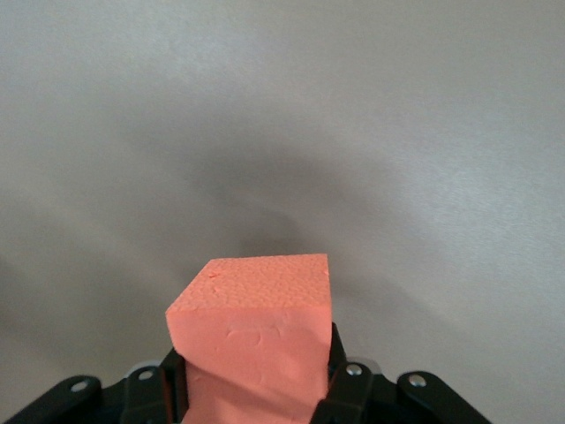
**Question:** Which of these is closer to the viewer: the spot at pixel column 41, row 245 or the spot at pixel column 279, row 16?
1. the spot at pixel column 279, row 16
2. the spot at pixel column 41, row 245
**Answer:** 1

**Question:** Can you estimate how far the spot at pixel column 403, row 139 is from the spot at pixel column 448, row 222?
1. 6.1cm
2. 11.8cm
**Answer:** 1

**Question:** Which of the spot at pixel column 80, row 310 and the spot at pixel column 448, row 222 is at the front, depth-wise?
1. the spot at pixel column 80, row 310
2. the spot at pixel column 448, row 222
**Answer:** 2

